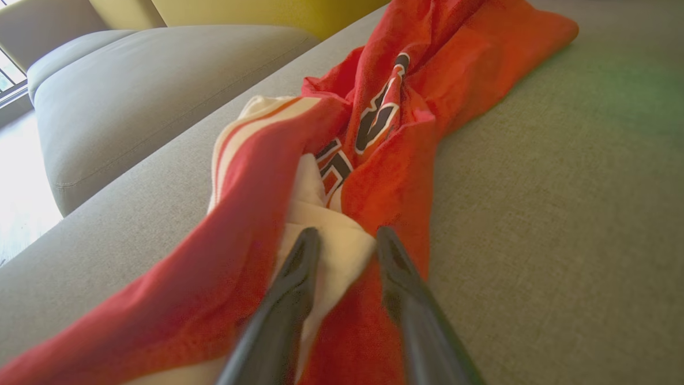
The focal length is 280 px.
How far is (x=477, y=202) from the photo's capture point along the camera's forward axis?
140mm

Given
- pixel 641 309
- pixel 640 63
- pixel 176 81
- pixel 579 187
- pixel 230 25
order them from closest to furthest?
pixel 641 309 → pixel 579 187 → pixel 640 63 → pixel 176 81 → pixel 230 25

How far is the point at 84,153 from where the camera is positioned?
414mm

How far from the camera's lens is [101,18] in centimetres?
186.7

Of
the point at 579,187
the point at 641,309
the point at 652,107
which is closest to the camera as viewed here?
the point at 641,309

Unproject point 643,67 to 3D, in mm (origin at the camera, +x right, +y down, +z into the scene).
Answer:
(211, -88, 186)

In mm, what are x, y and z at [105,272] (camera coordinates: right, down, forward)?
(-147, 50, 169)

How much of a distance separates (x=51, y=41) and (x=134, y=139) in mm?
2289

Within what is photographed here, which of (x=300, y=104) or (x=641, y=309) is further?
(x=300, y=104)

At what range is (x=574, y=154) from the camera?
0.147 meters

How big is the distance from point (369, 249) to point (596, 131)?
155 mm

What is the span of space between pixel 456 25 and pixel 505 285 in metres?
0.206

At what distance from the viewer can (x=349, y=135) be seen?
162 millimetres

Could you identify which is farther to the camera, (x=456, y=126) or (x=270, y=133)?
(x=456, y=126)

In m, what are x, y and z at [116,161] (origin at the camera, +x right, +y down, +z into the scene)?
(-0.328, -0.046, 0.409)

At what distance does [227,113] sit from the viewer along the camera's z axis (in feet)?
0.960

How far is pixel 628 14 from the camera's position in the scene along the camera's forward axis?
239mm

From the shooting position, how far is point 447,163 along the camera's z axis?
16.0 centimetres

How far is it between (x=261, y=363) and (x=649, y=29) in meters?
0.358

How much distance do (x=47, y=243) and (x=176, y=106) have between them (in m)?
0.296

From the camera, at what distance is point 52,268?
0.192 meters

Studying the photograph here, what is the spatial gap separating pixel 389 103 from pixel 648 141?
5.67 inches

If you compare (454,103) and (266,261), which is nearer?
(266,261)
